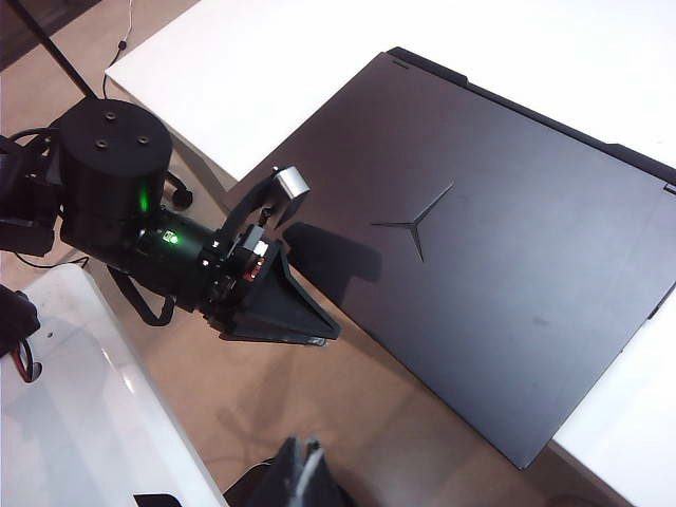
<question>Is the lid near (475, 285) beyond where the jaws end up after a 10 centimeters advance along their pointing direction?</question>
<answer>Yes.</answer>
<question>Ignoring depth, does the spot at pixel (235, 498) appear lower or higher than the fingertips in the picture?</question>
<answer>Lower.</answer>
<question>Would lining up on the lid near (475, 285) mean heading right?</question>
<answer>Yes.</answer>
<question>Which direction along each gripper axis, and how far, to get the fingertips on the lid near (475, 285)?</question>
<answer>Right: 10.6 centimeters / down: 13.5 centimeters / forward: 24.3 centimeters.</answer>
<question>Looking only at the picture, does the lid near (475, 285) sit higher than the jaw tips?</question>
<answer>Yes.</answer>
